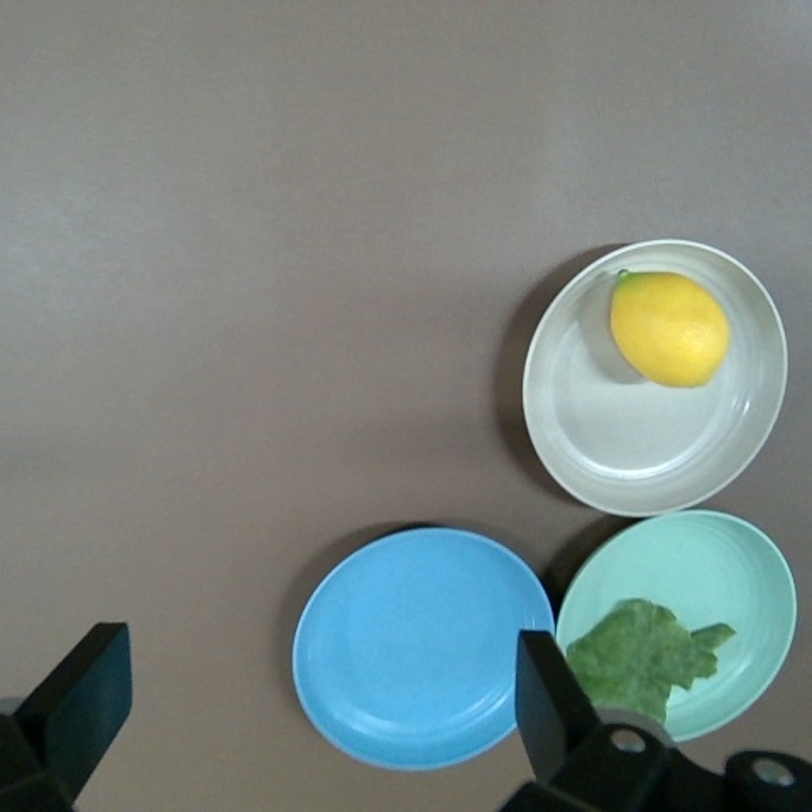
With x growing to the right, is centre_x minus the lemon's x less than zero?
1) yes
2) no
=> 1
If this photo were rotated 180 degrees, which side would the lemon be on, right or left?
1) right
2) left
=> 2
